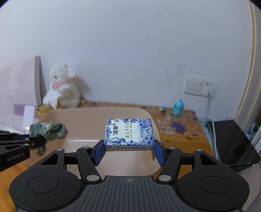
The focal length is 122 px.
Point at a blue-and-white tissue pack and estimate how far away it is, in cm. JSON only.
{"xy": [129, 133], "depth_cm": 13.8}
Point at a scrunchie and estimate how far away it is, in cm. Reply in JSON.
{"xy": [48, 131], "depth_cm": 17.4}
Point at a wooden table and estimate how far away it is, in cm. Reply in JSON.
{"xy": [179, 128], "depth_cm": 43.5}
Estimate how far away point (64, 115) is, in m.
0.317
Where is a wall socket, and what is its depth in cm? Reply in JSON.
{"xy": [200, 86], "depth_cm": 48.1}
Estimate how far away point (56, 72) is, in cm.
43.8
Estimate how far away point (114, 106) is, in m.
0.575
